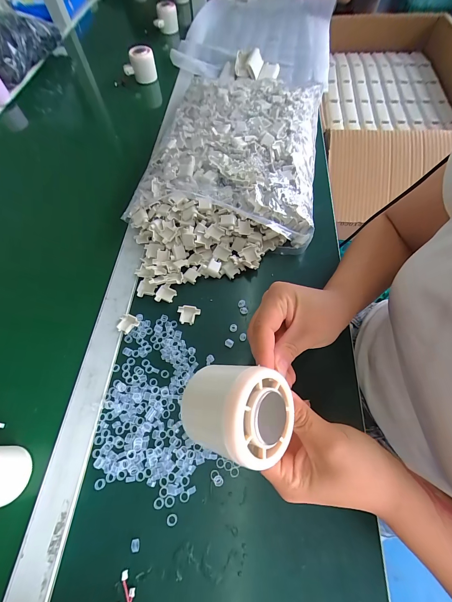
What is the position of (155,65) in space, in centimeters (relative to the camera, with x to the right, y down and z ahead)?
(-17.5, -58.4, 64.3)

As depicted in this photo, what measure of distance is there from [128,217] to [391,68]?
1093 millimetres

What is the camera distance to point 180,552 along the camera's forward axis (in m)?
0.244

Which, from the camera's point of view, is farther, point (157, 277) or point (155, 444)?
point (157, 277)

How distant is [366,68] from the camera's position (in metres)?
0.894

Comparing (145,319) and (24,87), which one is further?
(24,87)

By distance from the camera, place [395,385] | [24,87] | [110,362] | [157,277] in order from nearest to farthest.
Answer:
1. [395,385]
2. [110,362]
3. [157,277]
4. [24,87]

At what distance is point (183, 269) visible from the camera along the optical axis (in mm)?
381

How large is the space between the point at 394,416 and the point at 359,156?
1.772 ft

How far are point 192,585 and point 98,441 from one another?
0.520 ft

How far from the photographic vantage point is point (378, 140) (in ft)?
1.838

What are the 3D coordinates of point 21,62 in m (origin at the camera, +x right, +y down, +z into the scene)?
(-0.493, -0.575, 0.625)

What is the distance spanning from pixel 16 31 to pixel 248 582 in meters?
1.100

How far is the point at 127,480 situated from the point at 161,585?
0.294 feet

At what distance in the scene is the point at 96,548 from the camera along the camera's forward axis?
0.247 metres

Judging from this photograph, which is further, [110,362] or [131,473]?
[110,362]

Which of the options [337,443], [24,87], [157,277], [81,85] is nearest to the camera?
[337,443]

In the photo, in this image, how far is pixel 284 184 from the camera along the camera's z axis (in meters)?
0.396

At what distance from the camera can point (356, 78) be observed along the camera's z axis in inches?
34.06

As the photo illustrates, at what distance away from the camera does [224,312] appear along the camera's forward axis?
1.174 feet

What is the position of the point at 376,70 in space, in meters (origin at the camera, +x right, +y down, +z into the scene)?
(0.514, -0.786, 0.885)

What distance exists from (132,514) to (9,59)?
922 millimetres

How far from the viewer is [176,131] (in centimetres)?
45.9
